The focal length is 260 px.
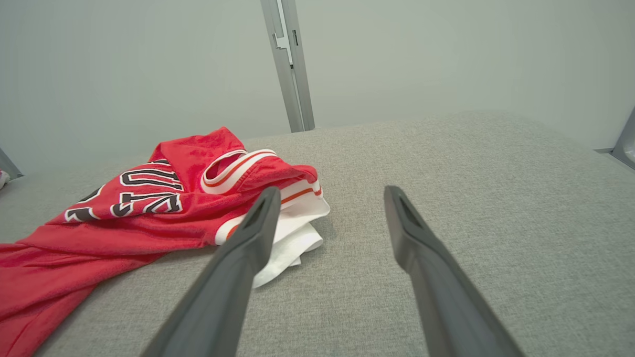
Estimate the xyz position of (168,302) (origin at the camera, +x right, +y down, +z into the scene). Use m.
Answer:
(-0.117, 0.098, 0.203)

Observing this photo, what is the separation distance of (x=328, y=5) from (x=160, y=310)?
0.662m

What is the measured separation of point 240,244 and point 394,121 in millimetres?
416

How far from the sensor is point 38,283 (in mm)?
210

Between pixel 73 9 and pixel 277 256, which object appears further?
pixel 73 9

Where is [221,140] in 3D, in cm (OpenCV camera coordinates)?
(-13.3, -5.3, 35.5)

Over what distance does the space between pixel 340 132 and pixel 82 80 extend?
29.68 inches

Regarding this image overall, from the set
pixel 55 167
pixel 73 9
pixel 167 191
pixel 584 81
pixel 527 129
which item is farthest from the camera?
pixel 55 167

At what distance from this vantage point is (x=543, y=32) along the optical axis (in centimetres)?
59.9

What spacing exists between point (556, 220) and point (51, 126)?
3.874 feet

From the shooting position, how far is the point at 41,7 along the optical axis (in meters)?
0.579

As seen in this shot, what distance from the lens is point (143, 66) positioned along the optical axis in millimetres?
663

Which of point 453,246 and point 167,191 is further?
point 167,191

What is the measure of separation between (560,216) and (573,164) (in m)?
0.115

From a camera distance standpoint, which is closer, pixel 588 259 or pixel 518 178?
pixel 588 259

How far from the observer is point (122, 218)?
0.758ft

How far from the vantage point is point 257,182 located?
216 mm

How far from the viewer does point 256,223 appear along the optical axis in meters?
0.087

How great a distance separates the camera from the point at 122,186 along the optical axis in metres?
0.259

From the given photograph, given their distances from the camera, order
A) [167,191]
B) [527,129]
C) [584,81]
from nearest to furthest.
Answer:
[167,191], [527,129], [584,81]

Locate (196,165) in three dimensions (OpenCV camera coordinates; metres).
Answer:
(-0.144, -0.016, 0.306)

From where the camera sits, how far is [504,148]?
12.74 inches

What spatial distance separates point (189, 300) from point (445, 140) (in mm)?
370
